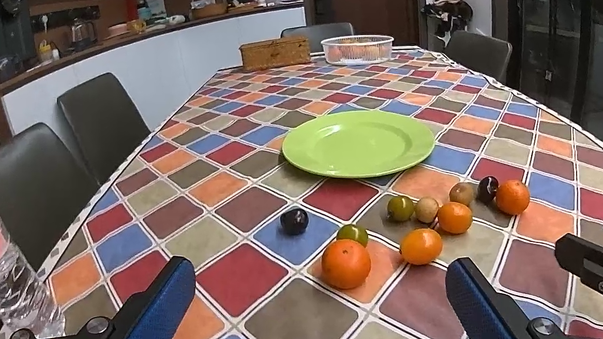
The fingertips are 11.4 centimetres off the tabletop.
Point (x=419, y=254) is 1.8 centimetres above the tabletop.
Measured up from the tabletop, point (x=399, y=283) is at 0.0 centimetres.
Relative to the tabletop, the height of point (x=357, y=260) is 2.8 centimetres.
